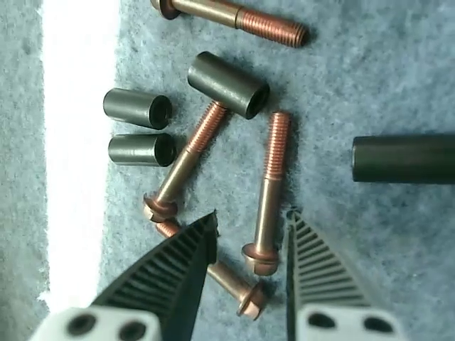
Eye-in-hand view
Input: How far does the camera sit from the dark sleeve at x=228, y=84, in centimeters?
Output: 13.8 cm
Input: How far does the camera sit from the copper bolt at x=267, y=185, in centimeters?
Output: 14.4 cm
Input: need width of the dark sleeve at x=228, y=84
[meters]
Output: 0.016 m
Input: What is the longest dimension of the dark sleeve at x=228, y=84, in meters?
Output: 0.037 m
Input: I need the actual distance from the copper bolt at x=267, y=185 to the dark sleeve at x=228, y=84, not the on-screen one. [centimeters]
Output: 4.8 cm
